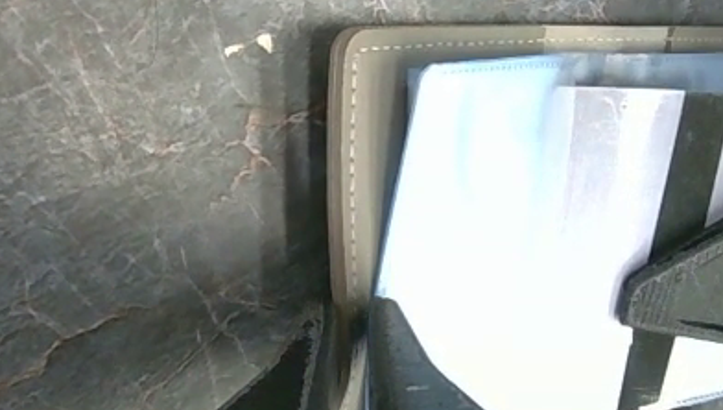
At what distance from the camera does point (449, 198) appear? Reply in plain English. Estimated at 15.8 cm.
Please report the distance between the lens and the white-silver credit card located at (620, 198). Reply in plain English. Approximately 18.3 cm.
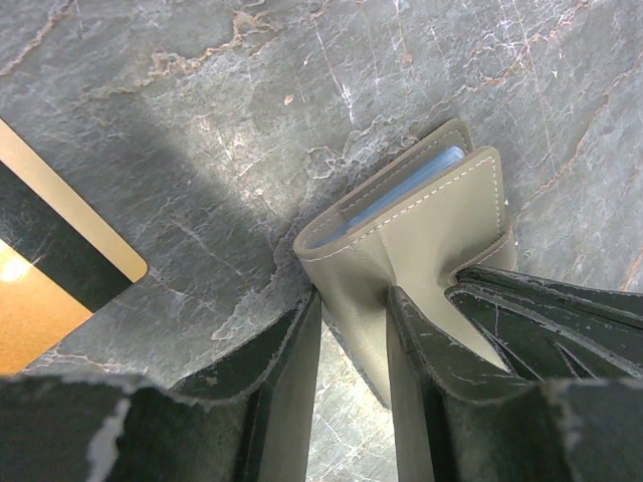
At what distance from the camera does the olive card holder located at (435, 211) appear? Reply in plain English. Estimated at 13.7 cm.
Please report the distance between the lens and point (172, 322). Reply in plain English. Approximately 13.3 cm.
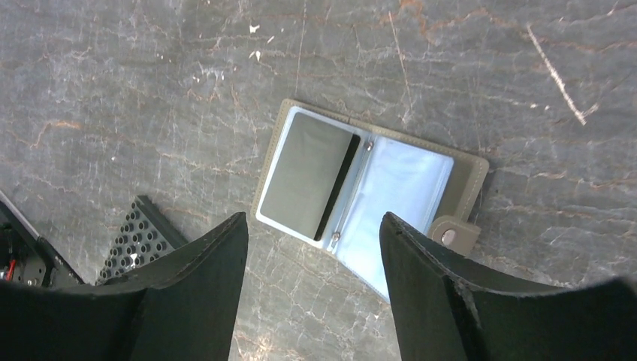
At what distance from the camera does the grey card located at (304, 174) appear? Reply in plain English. Estimated at 24.6 cm.
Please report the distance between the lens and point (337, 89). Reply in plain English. Approximately 25.2 cm.
